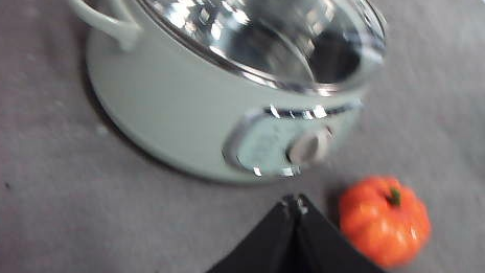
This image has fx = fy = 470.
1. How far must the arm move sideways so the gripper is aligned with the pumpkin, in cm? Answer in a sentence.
With respect to the gripper tips, the lateral displacement of the pumpkin is 7.8 centimeters right.
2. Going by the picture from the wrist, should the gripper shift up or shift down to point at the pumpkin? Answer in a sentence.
Seen from the hand camera, aiming at the pumpkin calls for a shift down.
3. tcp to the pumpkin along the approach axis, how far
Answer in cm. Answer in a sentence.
The pumpkin lies ahead of the gripper tips, along the gripper axis, by 23.5 centimeters.
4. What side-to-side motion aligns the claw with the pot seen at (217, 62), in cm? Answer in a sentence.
Laterally, the pot lies away from the gripper tips by 5.1 centimeters left.
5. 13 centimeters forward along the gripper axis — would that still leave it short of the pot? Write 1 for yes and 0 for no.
1
